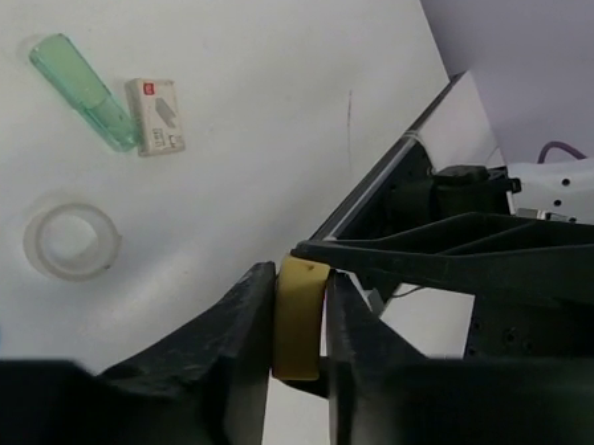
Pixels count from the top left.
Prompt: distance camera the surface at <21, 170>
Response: 32.2 cm

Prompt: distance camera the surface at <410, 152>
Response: 61.1 cm

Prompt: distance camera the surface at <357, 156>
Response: 55.6 cm

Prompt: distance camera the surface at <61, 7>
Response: 34.4 cm

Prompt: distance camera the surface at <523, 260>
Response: 13.0 cm

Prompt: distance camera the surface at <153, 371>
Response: 7.5 cm

